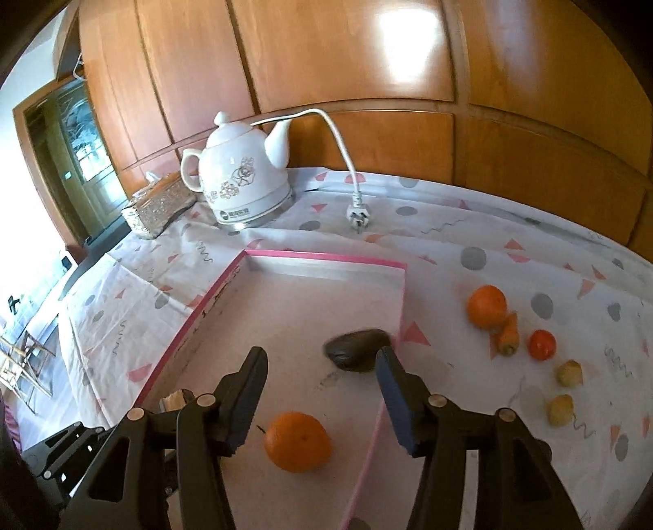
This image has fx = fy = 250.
Work out how far the orange near (297, 441) is from the camera's viewpoint. Report lengths in mm. No need to be exact. Number only. 126
If I drew a straight line from the small carrot near (508, 336) to the patterned table near (469, 228), how long would it be (mm)? No need to be exact. Number only. 174
How far is the dark avocado near (357, 350) from me, looking through this camera (mm)? No need to be exact. Number only. 173
Which is closer: the small carrot near (508, 336), the patterned table near (469, 228)? small carrot
what is distance of the surface at (109, 300) to the camera
Report lengths in mm. No need to be exact. Number only. 346
Check whether the distance from the camera to the surface at (341, 291) exceeds 200 millimeters. (yes/no) Yes.
Next, the distance between the orange near (297, 441) and the dark avocado near (357, 350). Report lengths in mm. No need to be exact. Number only. 77
Which is at a greater distance from the camera, the surface at (483, 266) or the surface at (423, 188)? surface at (423, 188)
